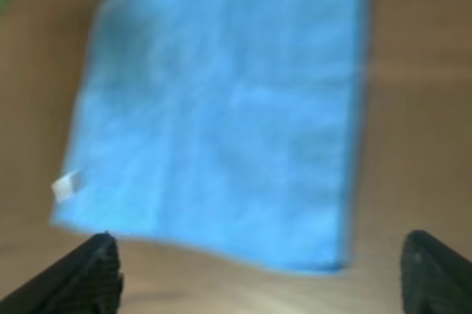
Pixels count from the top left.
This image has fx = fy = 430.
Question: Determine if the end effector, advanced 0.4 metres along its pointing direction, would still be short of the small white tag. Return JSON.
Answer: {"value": false}

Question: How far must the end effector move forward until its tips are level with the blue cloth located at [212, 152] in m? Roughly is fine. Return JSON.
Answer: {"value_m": 0.24}

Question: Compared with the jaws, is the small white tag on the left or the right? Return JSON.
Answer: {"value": "left"}

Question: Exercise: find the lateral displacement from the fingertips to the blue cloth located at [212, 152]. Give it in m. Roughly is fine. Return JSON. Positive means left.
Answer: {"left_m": 0.04}

